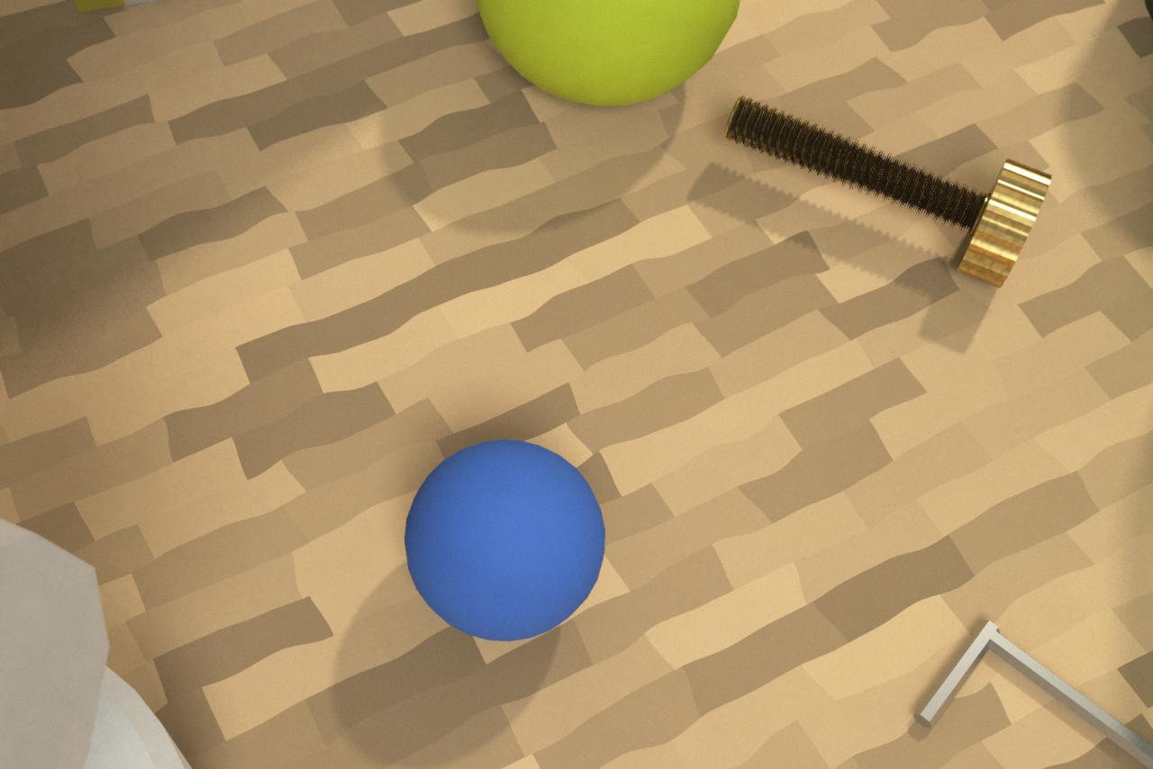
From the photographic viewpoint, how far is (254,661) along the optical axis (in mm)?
287

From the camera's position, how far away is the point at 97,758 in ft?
0.790

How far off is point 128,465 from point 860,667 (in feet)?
0.532

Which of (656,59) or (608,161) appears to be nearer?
(656,59)

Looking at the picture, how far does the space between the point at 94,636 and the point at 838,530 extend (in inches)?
7.14

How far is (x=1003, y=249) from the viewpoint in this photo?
0.324 metres

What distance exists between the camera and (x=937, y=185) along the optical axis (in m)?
0.335

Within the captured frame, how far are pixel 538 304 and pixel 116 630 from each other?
0.118 meters

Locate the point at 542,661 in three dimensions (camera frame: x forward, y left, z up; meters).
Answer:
(0.290, 0.007, -0.057)

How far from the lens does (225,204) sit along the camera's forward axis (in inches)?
13.55

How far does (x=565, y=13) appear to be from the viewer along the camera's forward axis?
322 millimetres

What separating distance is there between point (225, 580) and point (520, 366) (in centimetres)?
8.1

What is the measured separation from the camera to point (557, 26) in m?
0.325

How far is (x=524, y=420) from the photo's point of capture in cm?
31.8

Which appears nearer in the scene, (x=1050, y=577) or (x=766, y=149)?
(x=1050, y=577)

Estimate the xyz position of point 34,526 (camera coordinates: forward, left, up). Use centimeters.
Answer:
(29.9, 11.5, -3.0)

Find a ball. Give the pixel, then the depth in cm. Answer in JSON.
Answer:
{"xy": [504, 540], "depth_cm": 26.2}

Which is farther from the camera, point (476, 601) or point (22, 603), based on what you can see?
point (476, 601)
